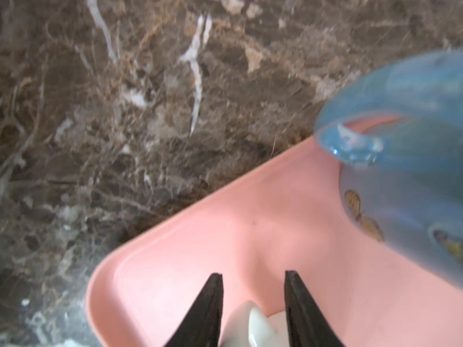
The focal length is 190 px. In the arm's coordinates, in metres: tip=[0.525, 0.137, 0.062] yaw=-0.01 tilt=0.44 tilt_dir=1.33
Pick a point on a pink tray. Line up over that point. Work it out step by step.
Pink tray: at (272, 224)
Where the gripper would land: (245, 245)
Gap right in the picture: about 0.019 m
Gap up in the picture: about 0.013 m
Picture right, in the arm's axes = (cos(yaw), sin(yaw)) = (cos(-0.01), sin(-0.01)) = (1.000, -0.010)
Picture up, in the arm's axes = (-sin(yaw), cos(yaw)) = (0.010, 1.000)
Move = gap right * picture right + gap up * picture up = 0.019 * (1.000, -0.010) + 0.013 * (0.010, 1.000) = (0.019, 0.013) m
New position = tip + move = (0.525, 0.137) + (0.019, 0.013) = (0.544, 0.150) m
Distance to move = sqrt(0.019^2 + 0.013^2) = 0.023 m
Lined up already (within 0.02 m)? 0.023 >= 0.02, so no
